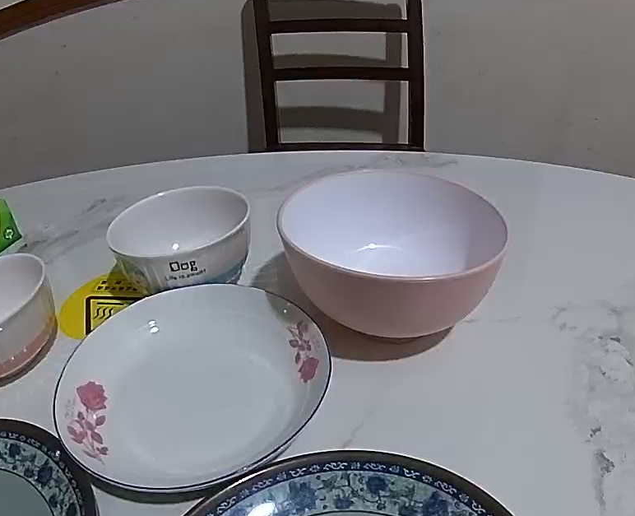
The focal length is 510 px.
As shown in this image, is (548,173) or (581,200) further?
(548,173)

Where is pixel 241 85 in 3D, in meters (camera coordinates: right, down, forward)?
(-0.168, -0.428, 1.174)

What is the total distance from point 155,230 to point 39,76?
3.255ft

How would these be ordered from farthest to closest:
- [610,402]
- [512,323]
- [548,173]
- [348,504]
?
1. [548,173]
2. [512,323]
3. [610,402]
4. [348,504]

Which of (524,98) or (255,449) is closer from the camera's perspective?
(255,449)

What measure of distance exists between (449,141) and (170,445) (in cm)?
113.2

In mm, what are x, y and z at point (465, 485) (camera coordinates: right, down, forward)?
(76, 106, 223)

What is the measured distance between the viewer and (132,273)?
1.183 feet

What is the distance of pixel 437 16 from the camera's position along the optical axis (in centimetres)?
107.6

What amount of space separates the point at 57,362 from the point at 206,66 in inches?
38.07

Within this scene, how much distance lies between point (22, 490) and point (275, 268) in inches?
10.51

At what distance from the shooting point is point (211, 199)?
43.1 centimetres

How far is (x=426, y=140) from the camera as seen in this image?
123.6 centimetres

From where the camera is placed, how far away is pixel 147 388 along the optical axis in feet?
1.02

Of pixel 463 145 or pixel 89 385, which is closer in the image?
pixel 89 385

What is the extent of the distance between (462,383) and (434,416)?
3.6 cm

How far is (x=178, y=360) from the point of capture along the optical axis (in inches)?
13.03

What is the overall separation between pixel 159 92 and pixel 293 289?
951mm

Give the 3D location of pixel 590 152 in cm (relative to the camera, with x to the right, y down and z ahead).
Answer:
(74.3, -33.2, 122.8)

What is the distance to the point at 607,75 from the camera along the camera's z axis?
1.11m

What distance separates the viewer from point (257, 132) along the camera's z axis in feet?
4.07

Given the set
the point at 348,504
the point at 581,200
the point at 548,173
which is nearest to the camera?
the point at 348,504

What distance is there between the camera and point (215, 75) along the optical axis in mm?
1154
